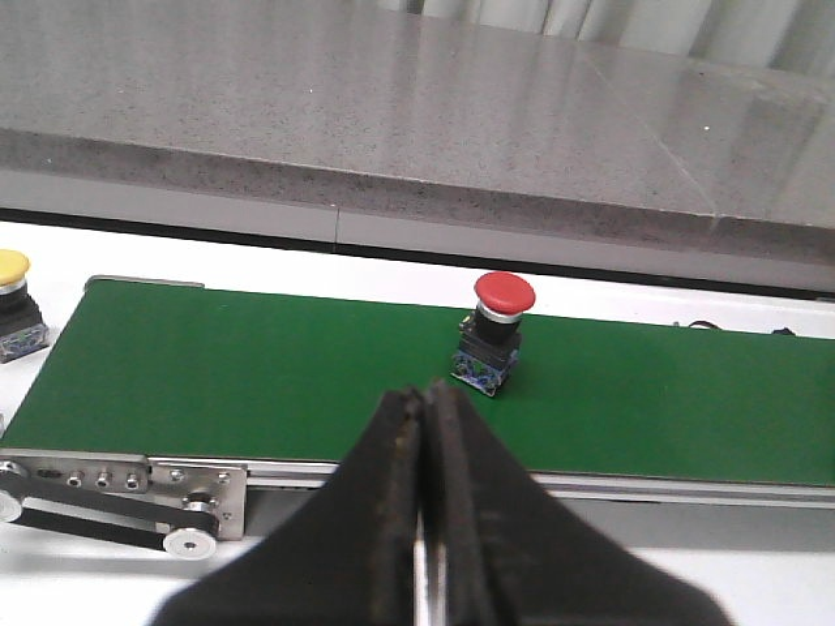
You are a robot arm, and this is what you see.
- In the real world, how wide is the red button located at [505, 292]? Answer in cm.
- Approx. 3.7 cm.
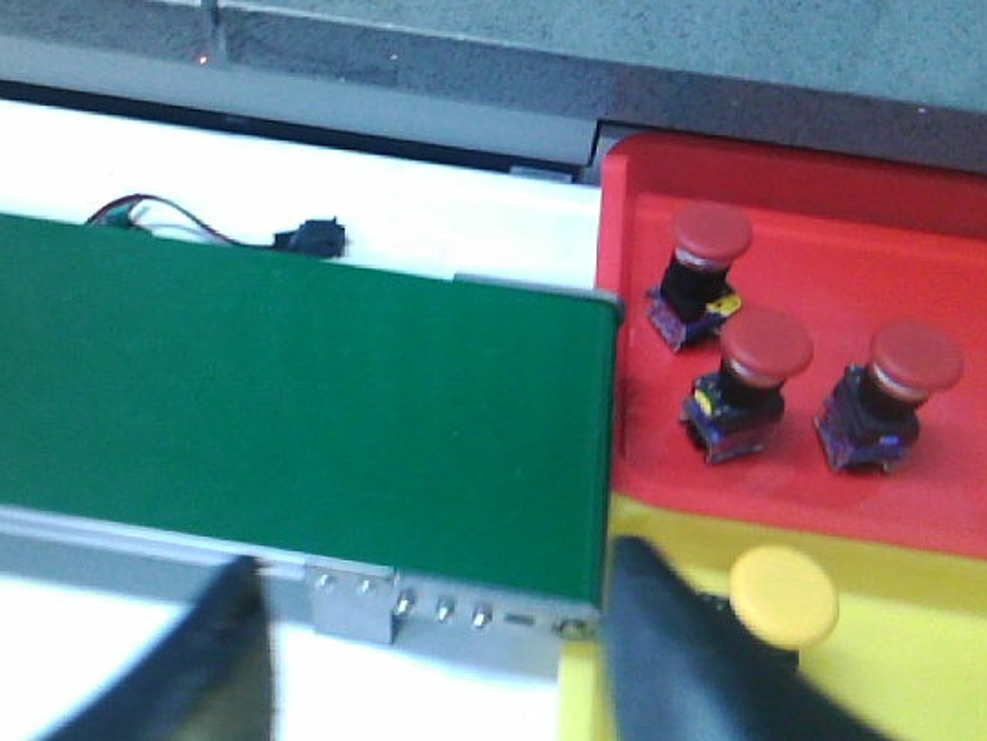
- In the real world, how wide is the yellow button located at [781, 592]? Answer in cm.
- Approx. 3.6 cm.
